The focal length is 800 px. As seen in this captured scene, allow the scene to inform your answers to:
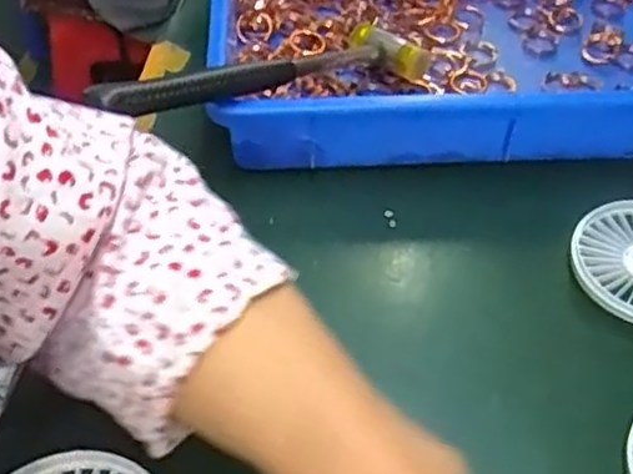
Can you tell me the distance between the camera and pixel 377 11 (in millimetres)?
608

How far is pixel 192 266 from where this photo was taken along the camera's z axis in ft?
1.043

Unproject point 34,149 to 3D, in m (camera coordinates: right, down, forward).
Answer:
(-0.099, -0.031, 0.285)

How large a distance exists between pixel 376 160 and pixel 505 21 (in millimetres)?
198

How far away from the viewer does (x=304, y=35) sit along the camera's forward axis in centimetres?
57.9

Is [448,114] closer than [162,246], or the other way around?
[162,246]

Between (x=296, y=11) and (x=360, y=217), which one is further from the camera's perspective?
(x=296, y=11)

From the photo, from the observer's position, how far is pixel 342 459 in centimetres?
27.2

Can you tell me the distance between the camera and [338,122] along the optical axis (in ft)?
1.562

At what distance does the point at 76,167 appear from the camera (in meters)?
0.296

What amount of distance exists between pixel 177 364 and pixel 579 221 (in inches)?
10.54

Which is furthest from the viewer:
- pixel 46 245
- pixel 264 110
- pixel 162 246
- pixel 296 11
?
pixel 296 11

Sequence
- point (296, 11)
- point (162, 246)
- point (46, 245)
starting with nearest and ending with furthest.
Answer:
point (46, 245)
point (162, 246)
point (296, 11)

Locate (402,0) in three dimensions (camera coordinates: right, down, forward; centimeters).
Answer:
(6.7, -18.3, 61.5)

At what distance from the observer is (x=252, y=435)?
303mm

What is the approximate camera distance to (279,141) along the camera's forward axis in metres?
0.490

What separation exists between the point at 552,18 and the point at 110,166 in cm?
42.4

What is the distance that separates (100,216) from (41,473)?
0.477 feet

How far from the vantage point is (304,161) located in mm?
506

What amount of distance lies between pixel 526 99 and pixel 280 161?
155 mm

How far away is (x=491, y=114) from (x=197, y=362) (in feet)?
0.820

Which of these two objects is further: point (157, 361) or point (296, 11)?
point (296, 11)

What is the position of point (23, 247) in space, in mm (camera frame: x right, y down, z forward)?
(-102, 4, 284)
